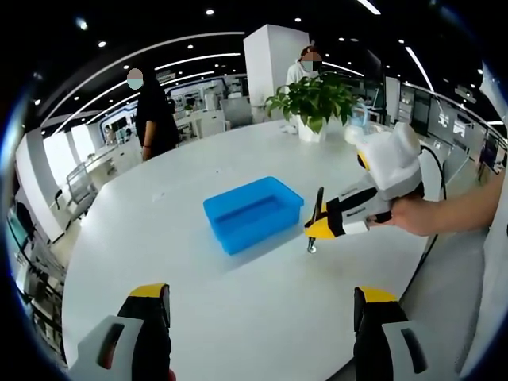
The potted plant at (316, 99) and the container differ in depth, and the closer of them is the container.
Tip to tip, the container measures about 7.2 inches.
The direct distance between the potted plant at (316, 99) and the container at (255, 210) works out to 18.3 inches.
